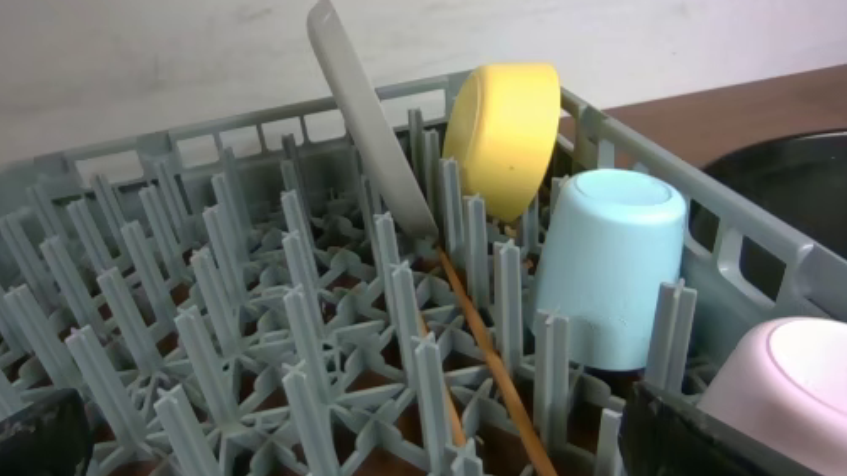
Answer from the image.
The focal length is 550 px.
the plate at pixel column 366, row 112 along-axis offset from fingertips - 0.243 m.
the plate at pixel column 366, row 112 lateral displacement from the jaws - 0.005 m right.
